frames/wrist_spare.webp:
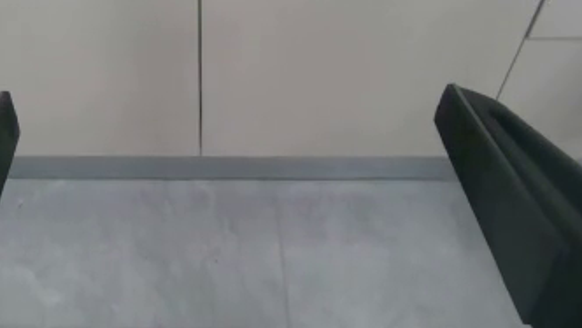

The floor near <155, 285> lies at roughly 0.879 m from the camera.
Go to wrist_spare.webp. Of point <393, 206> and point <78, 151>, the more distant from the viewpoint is point <393, 206>.
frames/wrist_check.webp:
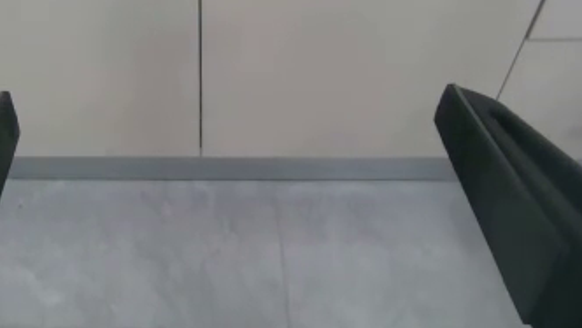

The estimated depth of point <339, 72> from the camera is 0.797 m.
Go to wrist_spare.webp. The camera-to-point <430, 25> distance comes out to 0.754 m.
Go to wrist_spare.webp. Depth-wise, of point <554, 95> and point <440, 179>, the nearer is point <554, 95>.
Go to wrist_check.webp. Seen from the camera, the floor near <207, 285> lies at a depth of 0.891 m.
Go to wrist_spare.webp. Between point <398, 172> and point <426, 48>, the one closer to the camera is point <426, 48>.
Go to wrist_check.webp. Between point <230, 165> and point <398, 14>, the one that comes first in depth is point <398, 14>.
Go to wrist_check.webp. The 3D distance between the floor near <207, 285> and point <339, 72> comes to 0.379 m.
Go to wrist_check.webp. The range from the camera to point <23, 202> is 0.955 m.
